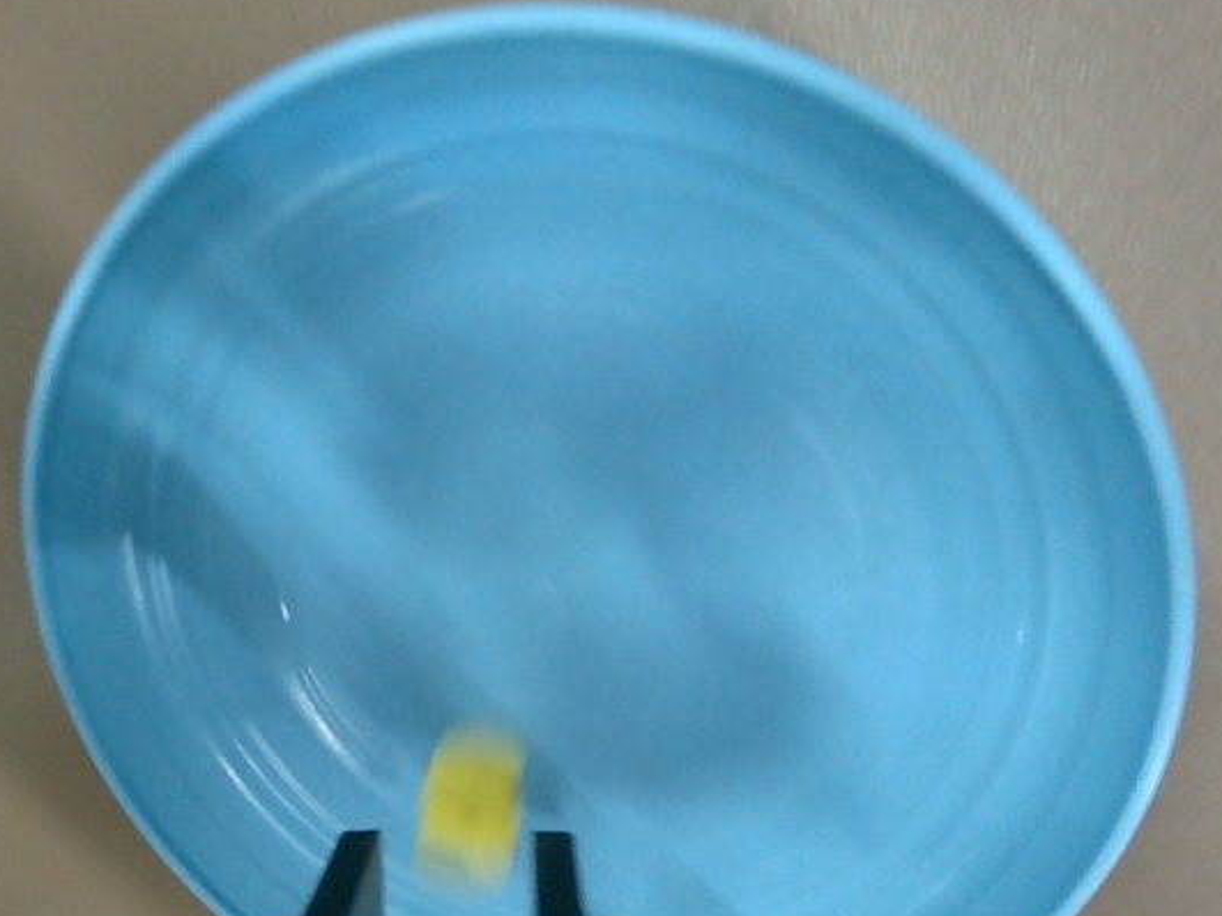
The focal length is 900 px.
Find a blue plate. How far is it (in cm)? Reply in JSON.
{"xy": [686, 424], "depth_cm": 15.2}
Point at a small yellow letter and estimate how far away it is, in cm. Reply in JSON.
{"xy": [475, 806], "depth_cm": 17.6}
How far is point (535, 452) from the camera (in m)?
0.159
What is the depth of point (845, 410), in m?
0.145
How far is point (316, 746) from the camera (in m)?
0.192
